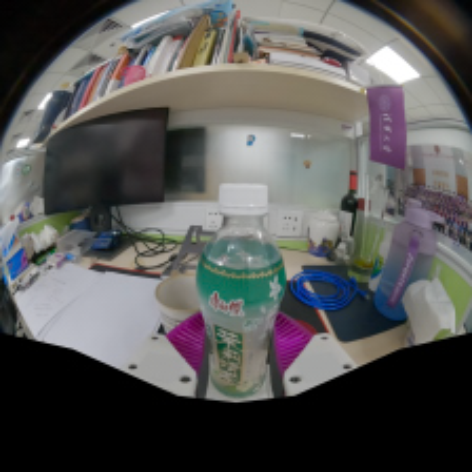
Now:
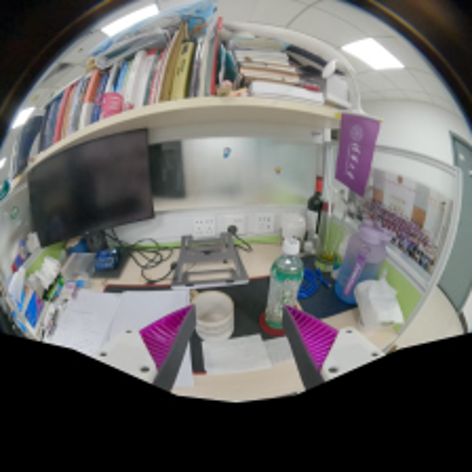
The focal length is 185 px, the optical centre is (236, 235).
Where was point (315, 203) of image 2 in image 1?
[348, 202]
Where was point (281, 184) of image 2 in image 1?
[311, 181]
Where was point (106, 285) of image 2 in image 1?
[94, 263]
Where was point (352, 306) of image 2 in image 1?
[398, 323]
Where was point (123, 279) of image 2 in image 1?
[114, 261]
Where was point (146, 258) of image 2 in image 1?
[147, 246]
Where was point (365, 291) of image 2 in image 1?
[419, 294]
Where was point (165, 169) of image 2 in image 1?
[183, 154]
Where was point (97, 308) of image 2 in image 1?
[73, 280]
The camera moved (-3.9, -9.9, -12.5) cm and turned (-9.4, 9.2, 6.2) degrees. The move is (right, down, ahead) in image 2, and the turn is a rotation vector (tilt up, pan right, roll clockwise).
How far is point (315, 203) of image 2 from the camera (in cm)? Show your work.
In image 1: (348, 202)
Lens distortion: too large to triangulate
Estimated depth ≈ 63.6 cm
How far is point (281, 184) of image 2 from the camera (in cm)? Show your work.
In image 1: (311, 181)
Lens distortion: too large to triangulate
Estimated depth ≈ 68.3 cm
